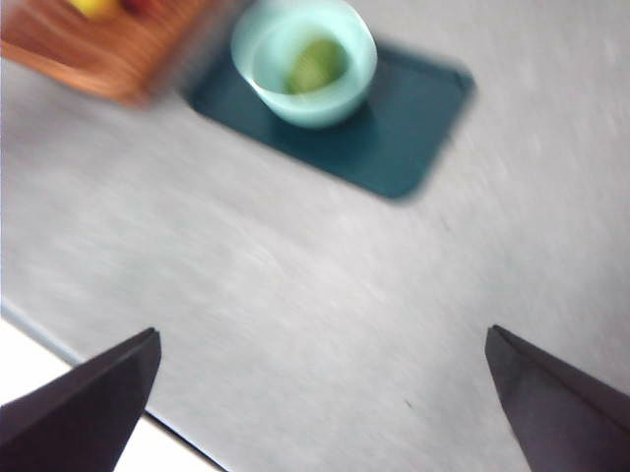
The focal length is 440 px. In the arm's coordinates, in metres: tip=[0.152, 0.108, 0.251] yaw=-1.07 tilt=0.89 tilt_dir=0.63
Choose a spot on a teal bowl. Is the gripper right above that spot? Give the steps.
Teal bowl: at (274, 29)
Where the gripper would land: (372, 429)
Gap right in the image ≈ -0.073 m
Gap up in the image ≈ 0.342 m
Image right, in the arm's axes = (cos(yaw), sin(yaw)) = (cos(-1.07), sin(-1.07)) = (0.480, -0.877)
Image up, in the arm's axes = (-sin(yaw), cos(yaw)) = (0.877, 0.480)
Move = gap right × image right + gap up × image up = -0.073 × (0.480, -0.877) + 0.342 × (0.877, 0.480) = (0.265, 0.228) m
New position = tip + move = (0.152, 0.108) + (0.265, 0.228) = (0.417, 0.336) m
Distance to move = √(0.265² + 0.228²) = 0.350 m
Lined up (within 0.02 m)? 0.350 ≥ 0.02, so no
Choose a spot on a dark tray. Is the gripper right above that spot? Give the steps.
Dark tray: at (381, 149)
Where the gripper would land: (372, 429)
Gap right in the image ≈ 0.020 m
Gap up in the image ≈ 0.243 m
Image right, in the arm's axes = (cos(yaw), sin(yaw)) = (cos(-1.07), sin(-1.07)) = (0.480, -0.877)
Image up, in the arm's axes = (-sin(yaw), cos(yaw)) = (0.877, 0.480)
Move = gap right × image right + gap up × image up = 0.020 × (0.480, -0.877) + 0.243 × (0.877, 0.480) = (0.223, 0.099) m
New position = tip + move = (0.152, 0.108) + (0.223, 0.099) = (0.375, 0.207) m
Distance to move = √(0.223² + 0.099²) = 0.244 m
Lined up (within 0.02 m)? 0.244 ≥ 0.02, so no
